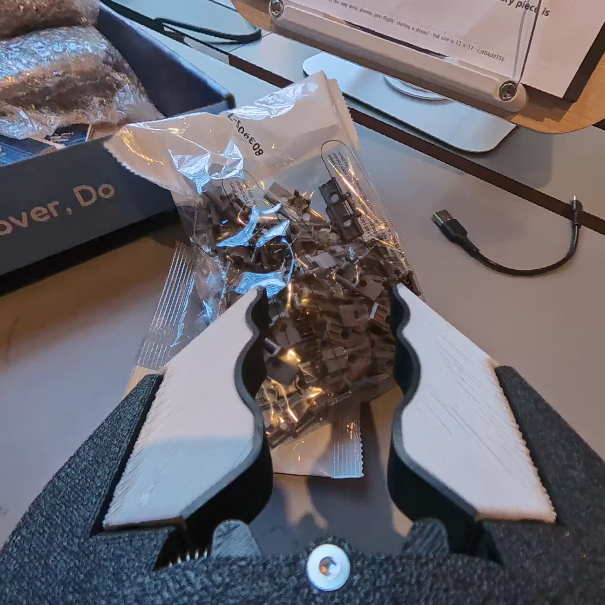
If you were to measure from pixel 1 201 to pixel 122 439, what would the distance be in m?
0.181

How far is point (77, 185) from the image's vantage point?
0.215 metres

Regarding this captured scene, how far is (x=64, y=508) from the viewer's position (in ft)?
0.209

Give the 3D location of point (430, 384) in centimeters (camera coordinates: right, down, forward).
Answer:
(3.1, 2.0, 8.6)

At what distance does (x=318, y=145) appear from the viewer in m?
0.184

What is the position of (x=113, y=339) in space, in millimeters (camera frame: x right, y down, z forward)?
(-104, 22, 219)

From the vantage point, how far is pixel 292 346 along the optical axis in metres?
0.158

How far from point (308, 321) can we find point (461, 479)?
100mm

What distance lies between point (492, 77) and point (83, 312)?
12.10 inches

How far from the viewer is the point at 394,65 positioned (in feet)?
0.960

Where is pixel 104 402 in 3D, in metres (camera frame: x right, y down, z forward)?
(-0.099, 0.052, 0.197)

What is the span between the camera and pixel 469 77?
26.9 cm

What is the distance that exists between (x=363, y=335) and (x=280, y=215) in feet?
0.224

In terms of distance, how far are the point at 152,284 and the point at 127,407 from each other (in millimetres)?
172

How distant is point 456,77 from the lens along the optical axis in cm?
27.2

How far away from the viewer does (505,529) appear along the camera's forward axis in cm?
5.5

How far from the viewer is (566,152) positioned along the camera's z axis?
0.357m

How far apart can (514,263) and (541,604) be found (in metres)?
0.266
